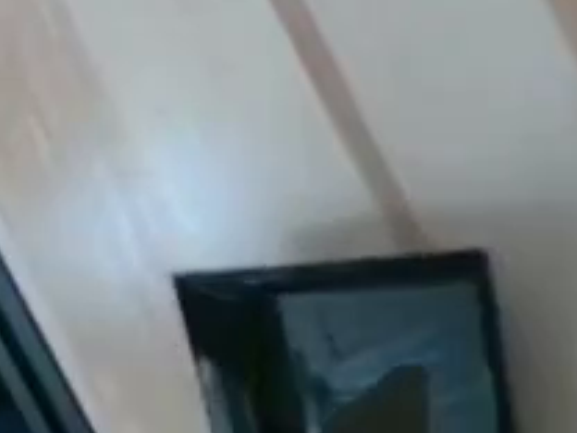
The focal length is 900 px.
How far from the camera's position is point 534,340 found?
15.4cm

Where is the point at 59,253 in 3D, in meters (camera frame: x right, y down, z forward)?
(-0.053, 0.009, 0.223)

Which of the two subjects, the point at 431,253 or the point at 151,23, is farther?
the point at 151,23

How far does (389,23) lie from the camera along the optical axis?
0.158 meters

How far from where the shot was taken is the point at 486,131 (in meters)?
0.151

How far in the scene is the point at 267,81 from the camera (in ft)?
0.579

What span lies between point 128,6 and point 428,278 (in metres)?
0.088

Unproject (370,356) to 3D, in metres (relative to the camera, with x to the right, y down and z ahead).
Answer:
(0.015, 0.025, 0.157)

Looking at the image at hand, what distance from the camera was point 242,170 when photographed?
7.27 inches

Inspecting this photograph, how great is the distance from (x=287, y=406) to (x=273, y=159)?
0.048 metres

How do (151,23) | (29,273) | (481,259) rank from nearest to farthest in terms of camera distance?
1. (481,259)
2. (151,23)
3. (29,273)

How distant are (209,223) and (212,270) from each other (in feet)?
0.034

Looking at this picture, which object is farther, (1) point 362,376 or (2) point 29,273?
(2) point 29,273

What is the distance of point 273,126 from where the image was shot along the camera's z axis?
17.8 cm

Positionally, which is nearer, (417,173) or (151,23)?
(417,173)

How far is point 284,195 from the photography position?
0.180 metres

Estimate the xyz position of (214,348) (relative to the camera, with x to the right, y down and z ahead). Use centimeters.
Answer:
(-1.3, 2.5, 17.5)

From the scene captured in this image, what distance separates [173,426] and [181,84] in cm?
8.0

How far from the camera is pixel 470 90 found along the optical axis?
0.151 m

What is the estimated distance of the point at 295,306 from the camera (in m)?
0.164

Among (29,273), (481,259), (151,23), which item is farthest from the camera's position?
(29,273)
